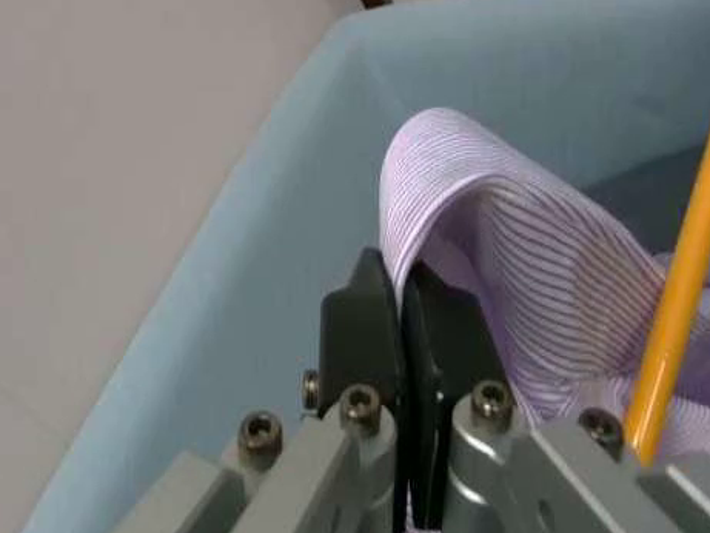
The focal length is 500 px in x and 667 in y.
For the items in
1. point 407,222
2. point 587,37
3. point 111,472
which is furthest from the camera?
point 587,37

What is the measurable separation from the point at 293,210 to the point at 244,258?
9.2 cm

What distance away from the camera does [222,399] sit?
0.563m

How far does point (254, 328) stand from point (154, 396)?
13.3cm

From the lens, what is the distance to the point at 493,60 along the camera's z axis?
2.395 feet

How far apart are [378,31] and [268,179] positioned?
28.0 cm

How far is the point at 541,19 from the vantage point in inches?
26.84

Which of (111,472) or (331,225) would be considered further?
(331,225)

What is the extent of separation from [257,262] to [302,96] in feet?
0.721

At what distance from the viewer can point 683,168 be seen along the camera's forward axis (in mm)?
679

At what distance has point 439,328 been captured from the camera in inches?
4.39

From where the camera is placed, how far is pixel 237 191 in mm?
650

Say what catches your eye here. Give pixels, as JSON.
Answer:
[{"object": "fabric", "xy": [499, 265]}]

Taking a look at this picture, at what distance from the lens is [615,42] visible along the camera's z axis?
0.651m

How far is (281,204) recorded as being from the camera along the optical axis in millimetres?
659

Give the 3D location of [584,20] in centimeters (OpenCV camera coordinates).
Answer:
(30.1, -24.1, 66.2)

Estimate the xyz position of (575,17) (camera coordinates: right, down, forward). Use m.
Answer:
(0.290, -0.246, 0.666)
